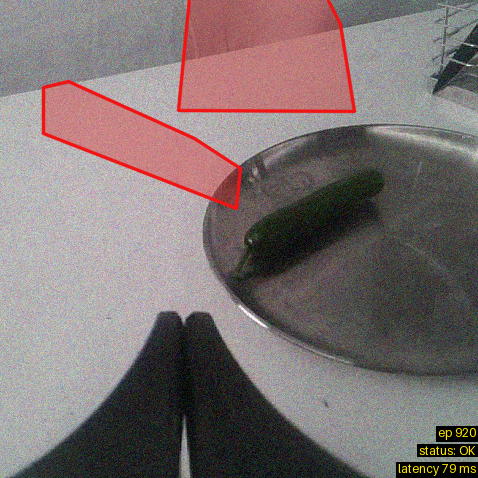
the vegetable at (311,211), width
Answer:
I'd estimate 0.021 m.
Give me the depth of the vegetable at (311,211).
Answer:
Approximately 0.309 m.
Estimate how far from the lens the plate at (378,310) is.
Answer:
0.266 m from the camera.
